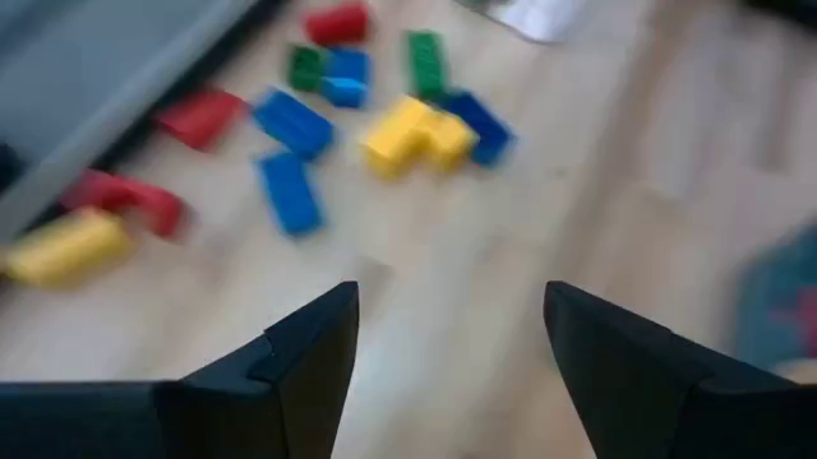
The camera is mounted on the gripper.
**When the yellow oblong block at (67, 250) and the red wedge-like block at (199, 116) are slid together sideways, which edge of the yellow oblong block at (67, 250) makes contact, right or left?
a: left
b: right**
b

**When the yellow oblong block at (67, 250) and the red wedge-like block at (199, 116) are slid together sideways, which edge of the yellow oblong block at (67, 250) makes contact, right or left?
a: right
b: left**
a

